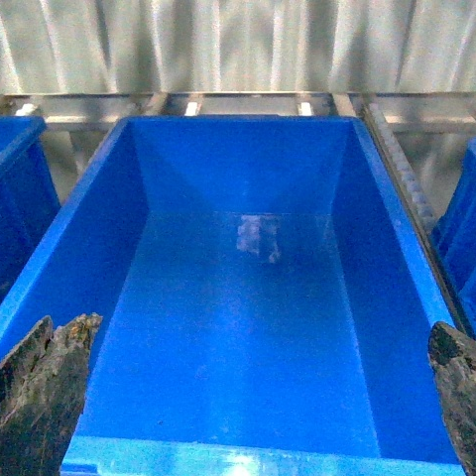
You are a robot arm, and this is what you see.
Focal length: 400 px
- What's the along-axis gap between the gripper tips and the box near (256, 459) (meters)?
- 0.055 meters.
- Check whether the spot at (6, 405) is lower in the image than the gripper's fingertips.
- Yes.
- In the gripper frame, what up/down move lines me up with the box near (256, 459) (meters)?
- 0.147 meters down.
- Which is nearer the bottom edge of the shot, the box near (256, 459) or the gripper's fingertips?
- The box near (256, 459).
